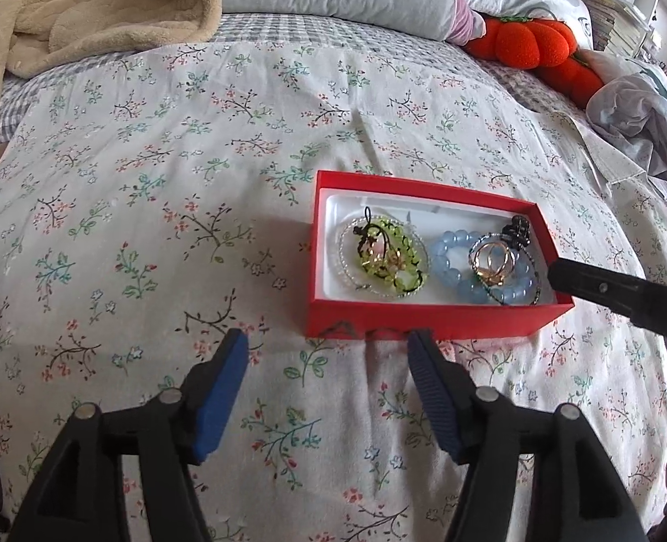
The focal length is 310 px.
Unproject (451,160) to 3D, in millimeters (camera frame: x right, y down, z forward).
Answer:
(131, -121, 310)

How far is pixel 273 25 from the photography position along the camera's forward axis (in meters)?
0.41

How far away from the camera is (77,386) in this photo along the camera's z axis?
0.447 feet

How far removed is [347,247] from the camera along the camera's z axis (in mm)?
185

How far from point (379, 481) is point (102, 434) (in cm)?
15.4

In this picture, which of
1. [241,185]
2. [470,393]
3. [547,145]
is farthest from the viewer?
[547,145]

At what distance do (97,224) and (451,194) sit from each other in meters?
0.28

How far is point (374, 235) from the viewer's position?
0.19 metres

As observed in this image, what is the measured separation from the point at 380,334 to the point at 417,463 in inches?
3.43

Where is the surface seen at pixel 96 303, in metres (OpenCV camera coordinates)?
(-0.165, 0.025, 0.168)

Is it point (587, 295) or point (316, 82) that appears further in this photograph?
point (316, 82)

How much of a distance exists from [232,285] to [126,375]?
93mm

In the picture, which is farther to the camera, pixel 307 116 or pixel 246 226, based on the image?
pixel 307 116

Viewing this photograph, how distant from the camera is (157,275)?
0.19m

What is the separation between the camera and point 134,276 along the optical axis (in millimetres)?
186

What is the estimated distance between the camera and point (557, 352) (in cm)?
20.6

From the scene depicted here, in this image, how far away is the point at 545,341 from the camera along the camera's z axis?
0.21 metres

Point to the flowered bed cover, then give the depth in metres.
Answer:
[149, 203], 0.218 metres
